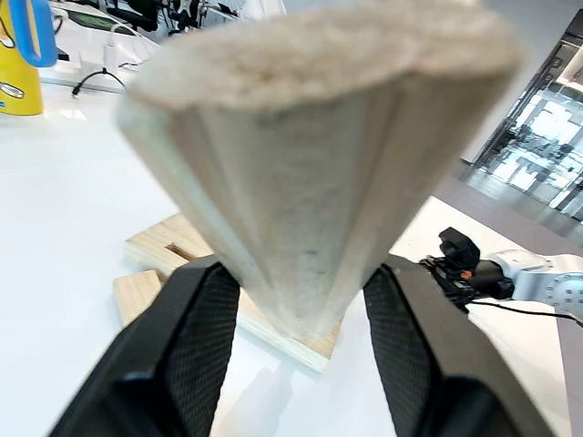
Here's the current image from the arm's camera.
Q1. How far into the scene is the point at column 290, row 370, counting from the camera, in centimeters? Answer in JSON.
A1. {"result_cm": 26.6}

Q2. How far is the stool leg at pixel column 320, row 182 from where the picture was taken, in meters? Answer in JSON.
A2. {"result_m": 0.046}

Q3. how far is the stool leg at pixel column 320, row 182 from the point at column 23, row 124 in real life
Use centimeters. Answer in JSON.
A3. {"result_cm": 60.9}

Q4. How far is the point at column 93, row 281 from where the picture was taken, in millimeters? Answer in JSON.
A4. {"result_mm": 267}

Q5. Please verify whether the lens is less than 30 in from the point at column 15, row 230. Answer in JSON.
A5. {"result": true}

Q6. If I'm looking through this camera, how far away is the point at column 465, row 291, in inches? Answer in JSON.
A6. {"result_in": 12.9}

